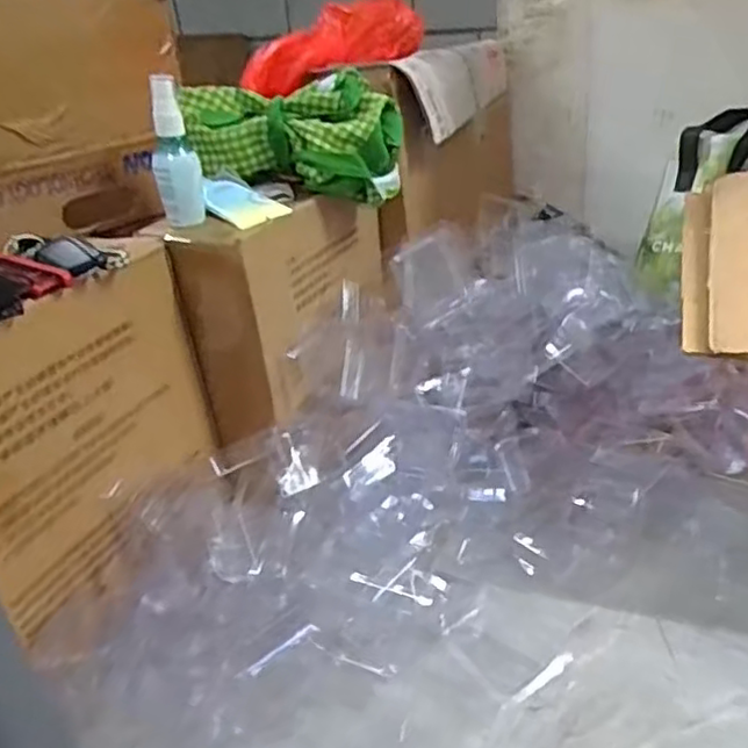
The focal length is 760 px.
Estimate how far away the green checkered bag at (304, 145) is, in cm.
72.7
